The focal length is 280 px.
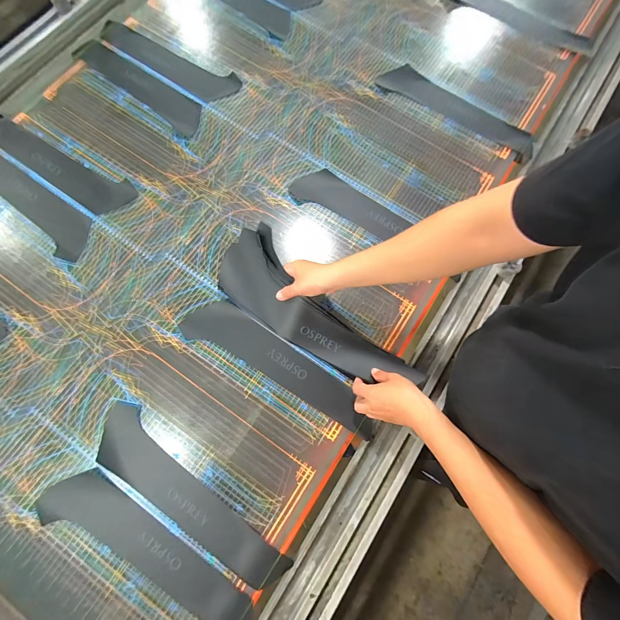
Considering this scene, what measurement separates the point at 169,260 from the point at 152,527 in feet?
1.71

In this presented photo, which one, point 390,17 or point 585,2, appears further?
point 585,2

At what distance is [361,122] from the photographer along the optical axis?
2.354ft

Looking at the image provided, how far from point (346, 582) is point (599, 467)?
458mm

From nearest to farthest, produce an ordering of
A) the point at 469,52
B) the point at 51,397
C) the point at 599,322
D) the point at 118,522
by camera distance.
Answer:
1. the point at 599,322
2. the point at 118,522
3. the point at 51,397
4. the point at 469,52

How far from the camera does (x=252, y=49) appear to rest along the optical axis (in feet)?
2.51

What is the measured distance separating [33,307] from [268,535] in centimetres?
66.8

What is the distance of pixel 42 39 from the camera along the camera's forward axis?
0.79 m

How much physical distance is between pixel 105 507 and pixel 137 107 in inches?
35.62

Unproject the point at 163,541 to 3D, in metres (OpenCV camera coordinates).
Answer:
(-0.266, 0.420, 0.512)

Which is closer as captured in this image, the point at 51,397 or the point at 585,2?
the point at 51,397

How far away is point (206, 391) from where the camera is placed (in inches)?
22.38

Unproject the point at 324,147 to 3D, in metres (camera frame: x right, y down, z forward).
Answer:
(0.037, -0.401, 0.699)

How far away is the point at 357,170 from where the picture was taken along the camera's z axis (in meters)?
0.68

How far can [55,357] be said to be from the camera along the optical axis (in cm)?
58.0

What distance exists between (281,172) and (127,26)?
642 mm

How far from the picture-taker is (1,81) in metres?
0.79

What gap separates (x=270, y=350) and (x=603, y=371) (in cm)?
48.8

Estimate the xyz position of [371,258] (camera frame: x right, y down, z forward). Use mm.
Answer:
(97, -81, 445)

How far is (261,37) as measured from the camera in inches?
30.41

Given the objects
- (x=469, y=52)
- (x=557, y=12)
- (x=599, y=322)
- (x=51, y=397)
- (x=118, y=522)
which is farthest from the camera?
(x=557, y=12)

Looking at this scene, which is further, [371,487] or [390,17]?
[390,17]

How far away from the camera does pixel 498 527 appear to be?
1.024ft
